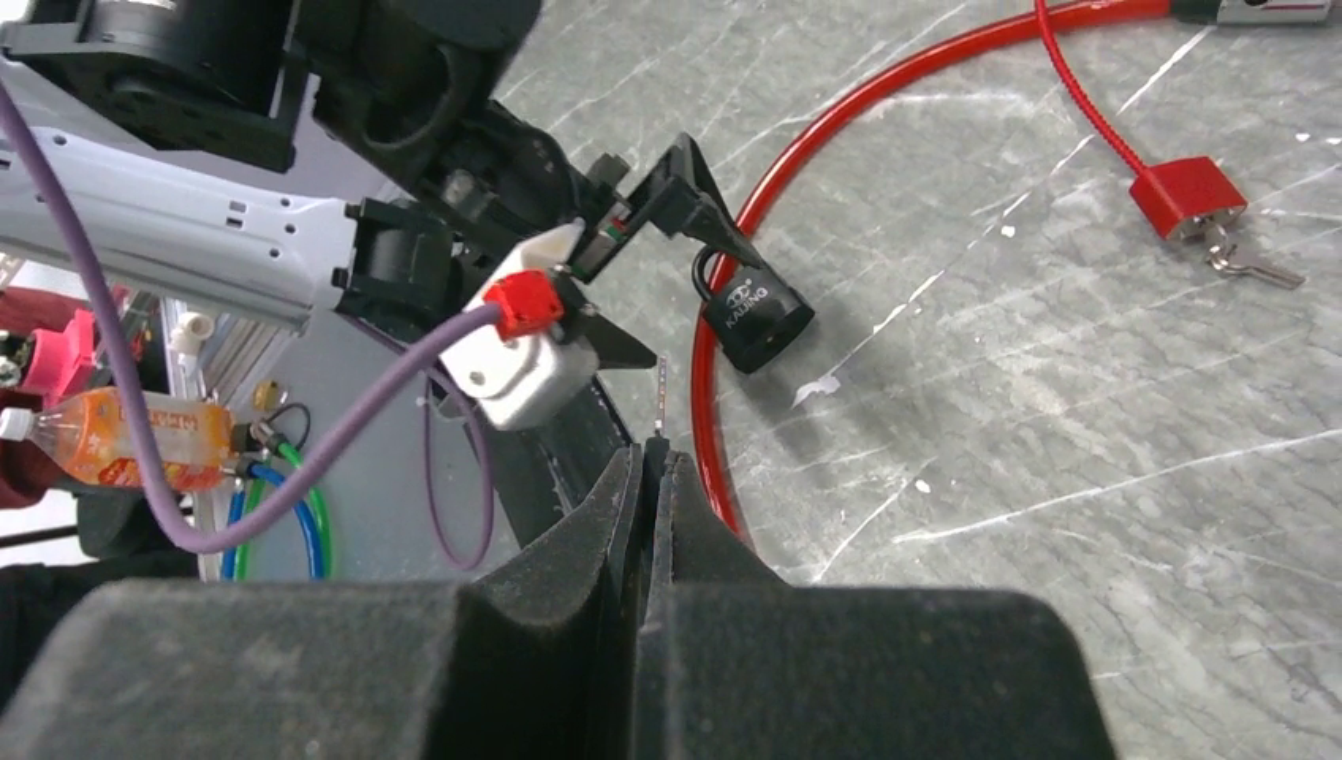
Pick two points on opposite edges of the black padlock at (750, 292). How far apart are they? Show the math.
Physical size ≈ 5.0 cm
Opposite edges: (714, 329), (772, 271)
Size in pixels = √((772 − 714)² + (329 − 271)²) = 82 px
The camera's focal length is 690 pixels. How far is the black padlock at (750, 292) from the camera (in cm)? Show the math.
Distance from the camera = focal length × physical size / size in pixels = 690 × 5.0 / 82 = 42.1 cm
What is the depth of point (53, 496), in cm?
166.2
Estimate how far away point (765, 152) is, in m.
0.47
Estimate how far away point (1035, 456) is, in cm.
33.2
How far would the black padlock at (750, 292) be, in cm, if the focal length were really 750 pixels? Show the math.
Distance from the camera = focal length × physical size / size in pixels = 750 × 5.0 / 82 = 45.7 cm
